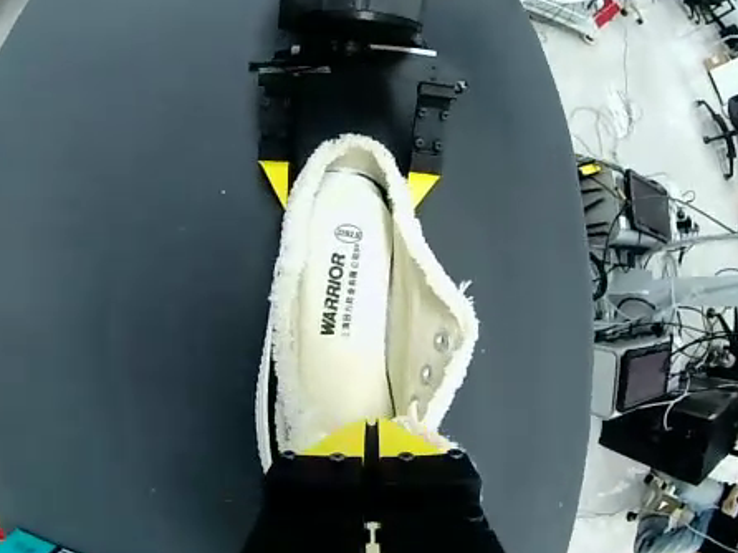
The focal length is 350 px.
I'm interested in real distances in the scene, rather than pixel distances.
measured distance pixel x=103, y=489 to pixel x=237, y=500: 12.9 centimetres
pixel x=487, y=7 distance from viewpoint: 28.3 centimetres
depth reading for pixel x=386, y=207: 22.1 centimetres
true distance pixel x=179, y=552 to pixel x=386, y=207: 33.2 centimetres
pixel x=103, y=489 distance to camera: 19.1 centimetres
